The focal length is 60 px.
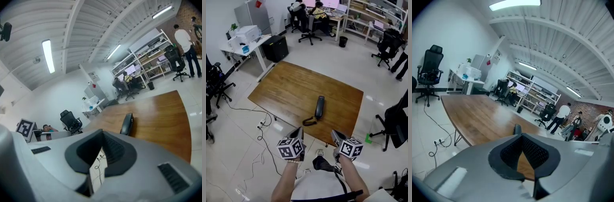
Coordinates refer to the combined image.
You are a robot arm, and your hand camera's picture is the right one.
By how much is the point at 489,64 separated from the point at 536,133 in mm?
2264

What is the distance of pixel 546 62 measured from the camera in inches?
87.68

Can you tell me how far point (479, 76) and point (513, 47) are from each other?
2294 millimetres

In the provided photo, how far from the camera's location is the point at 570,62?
1.28 metres

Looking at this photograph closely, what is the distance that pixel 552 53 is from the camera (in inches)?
59.92

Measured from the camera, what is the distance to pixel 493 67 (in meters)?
2.43

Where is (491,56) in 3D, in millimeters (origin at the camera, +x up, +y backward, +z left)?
(1737, -2000, 874)

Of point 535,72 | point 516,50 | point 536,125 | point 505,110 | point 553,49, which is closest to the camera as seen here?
point 505,110

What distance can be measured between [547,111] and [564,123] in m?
2.65

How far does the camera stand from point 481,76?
71.92 inches

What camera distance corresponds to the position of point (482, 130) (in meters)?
0.31

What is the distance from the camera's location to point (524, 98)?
3.48 m

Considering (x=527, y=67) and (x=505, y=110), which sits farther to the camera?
(x=527, y=67)

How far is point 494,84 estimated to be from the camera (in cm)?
324.8

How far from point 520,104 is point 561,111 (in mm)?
2218

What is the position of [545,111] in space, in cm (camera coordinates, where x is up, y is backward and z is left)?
(-44.2, -214.4, -129.8)

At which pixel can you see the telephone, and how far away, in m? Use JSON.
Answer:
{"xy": [517, 128], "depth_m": 0.392}
